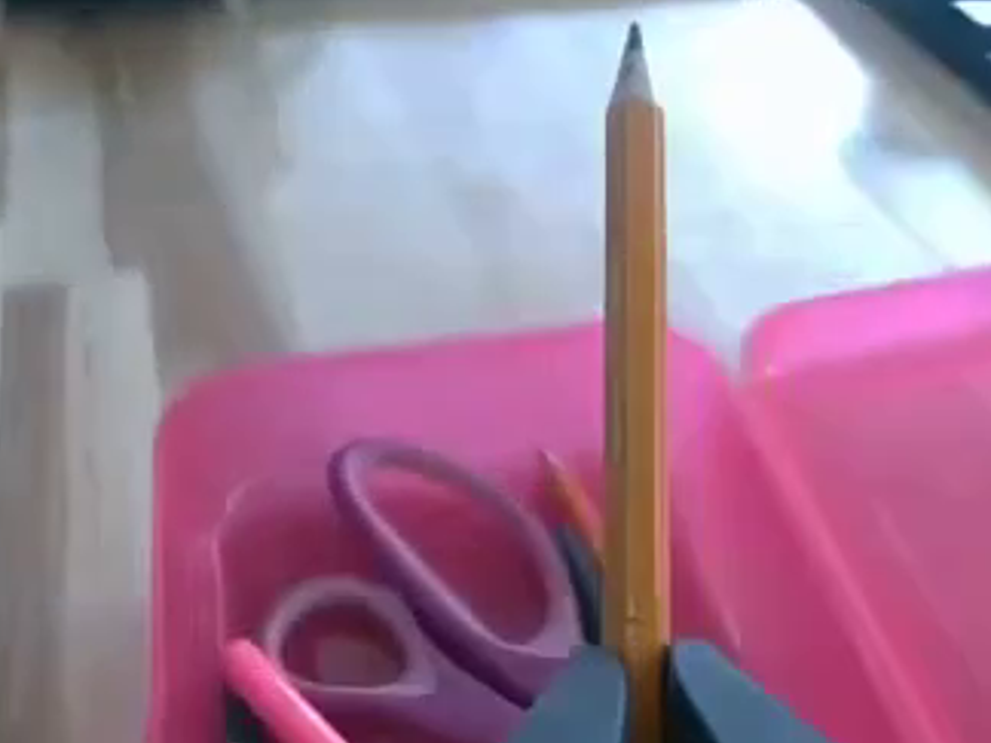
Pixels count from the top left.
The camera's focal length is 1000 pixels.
Leaving out the nearer of the orange pencil at 634,359 and the pink pen at 319,738 to the camera, is the orange pencil at 634,359 the one left?
A. yes B. no

B. no

If the rule is 'grab the orange pencil at 634,359 unless it is closer to the camera than the pink pen at 319,738', should the orange pencil at 634,359 be grabbed?
A. no B. yes

A. no

Turn the image upside down: which of the orange pencil at 634,359 or the pink pen at 319,738 would now appear lower?
A. the pink pen B. the orange pencil

B. the orange pencil

With a horizontal ruler's zero at the left edge of the photo, which has the larger reading, the pink pen at 319,738 or the orange pencil at 634,359?
A. the pink pen B. the orange pencil

B. the orange pencil

